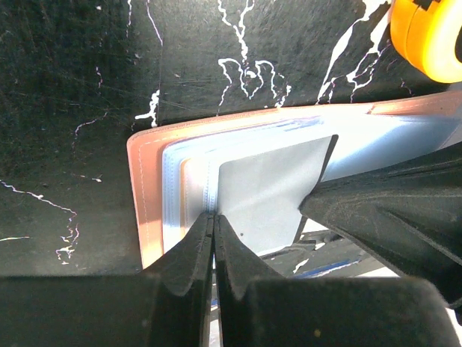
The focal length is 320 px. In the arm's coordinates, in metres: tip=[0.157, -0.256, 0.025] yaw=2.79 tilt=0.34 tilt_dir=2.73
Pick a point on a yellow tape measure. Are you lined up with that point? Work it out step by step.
Yellow tape measure: pixel (457, 37)
Going straight down, the gripper lands at: (203, 199)
Offset right in the picture ≈ 0.076 m
Offset up in the picture ≈ 0.081 m
Picture right, in the arm's axes = (cos(yaw), sin(yaw)) = (cos(2.79), sin(2.79)) = (-0.939, 0.344)
Picture up, in the arm's axes = (-sin(yaw), cos(yaw)) = (-0.344, -0.939)
Move = offset right · picture right + offset up · picture up = 0.076 · (-0.939, 0.344) + 0.081 · (-0.344, -0.939) = (-0.099, -0.050) m
Goal = tip + move = (0.157, -0.256) + (-0.099, -0.050) = (0.058, -0.306) m
Distance to move = √((-0.099)² + (-0.050)²) = 0.111 m
Lined up (within 0.02 m)? 0.111 ≥ 0.02, so no
